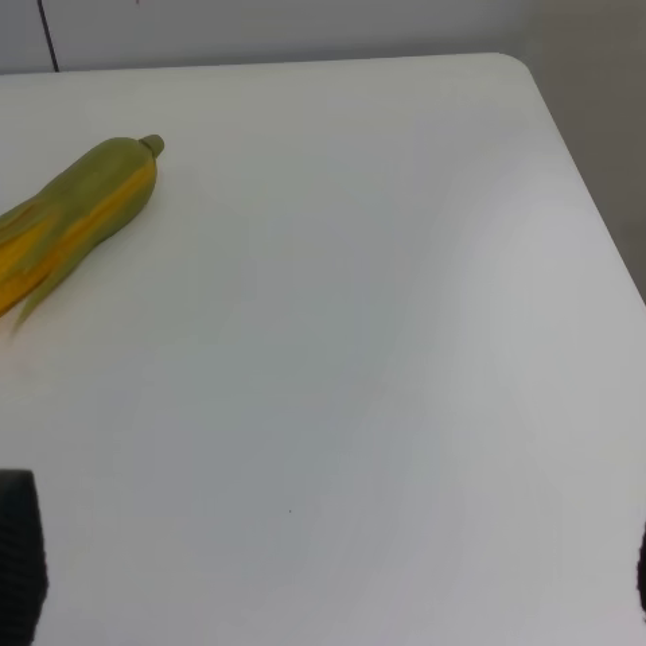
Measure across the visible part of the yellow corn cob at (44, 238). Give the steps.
True size ≈ 4.8 cm
Opposite edges: (22, 205), (68, 273)
Size in the image = √((68 - 22)² + (273 - 205)²) = 82 px
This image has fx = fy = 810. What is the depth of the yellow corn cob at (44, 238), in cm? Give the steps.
Depth = focal length · true size / size in the image = 810 · 4.8 / 82 = 47.4 cm
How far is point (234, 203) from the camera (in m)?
0.572
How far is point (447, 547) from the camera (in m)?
0.402
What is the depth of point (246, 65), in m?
0.687
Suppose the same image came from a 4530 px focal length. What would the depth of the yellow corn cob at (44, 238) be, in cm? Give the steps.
Depth = focal length · true size / size in the image = 4530 · 4.8 / 82 = 265.2 cm
